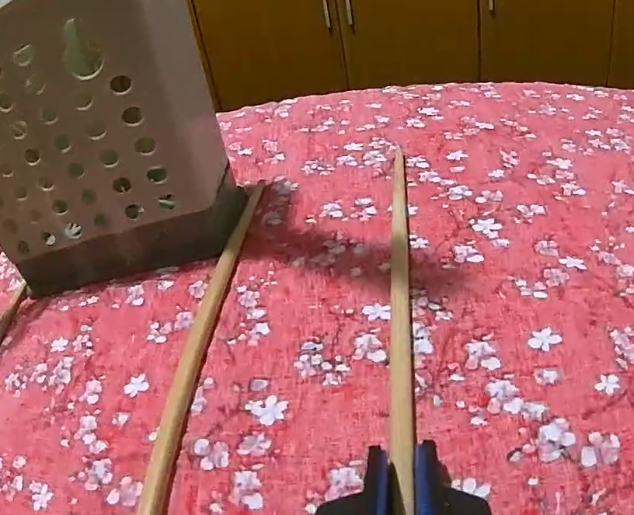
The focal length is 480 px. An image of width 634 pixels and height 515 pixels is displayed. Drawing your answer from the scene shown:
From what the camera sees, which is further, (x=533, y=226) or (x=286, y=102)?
(x=286, y=102)

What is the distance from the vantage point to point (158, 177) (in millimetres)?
195

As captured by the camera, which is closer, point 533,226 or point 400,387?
point 400,387

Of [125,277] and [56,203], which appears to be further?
[125,277]

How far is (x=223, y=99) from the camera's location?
1346 mm

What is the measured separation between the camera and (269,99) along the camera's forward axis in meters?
1.349

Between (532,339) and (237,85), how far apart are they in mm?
1328

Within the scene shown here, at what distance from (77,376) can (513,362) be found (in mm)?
167

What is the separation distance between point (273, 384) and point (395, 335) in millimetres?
43

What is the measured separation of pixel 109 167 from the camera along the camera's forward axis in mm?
188

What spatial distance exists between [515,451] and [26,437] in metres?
0.181

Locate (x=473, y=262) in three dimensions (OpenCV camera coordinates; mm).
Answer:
(60, 1, 177)

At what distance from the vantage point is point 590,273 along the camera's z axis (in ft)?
0.527

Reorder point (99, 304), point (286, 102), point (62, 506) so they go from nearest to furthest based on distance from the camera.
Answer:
1. point (62, 506)
2. point (99, 304)
3. point (286, 102)

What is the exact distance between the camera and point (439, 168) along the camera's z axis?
0.238 m

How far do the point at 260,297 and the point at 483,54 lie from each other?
4.248ft

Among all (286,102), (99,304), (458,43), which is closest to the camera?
(99,304)

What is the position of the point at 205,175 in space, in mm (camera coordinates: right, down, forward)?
(-48, -36, 201)

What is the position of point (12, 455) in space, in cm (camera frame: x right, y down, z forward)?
(-12.8, 7.0, 15.2)

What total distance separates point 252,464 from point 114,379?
73 mm

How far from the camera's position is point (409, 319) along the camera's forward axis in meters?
0.159

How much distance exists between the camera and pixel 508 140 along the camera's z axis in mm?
252

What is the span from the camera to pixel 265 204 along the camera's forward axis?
24.0 centimetres
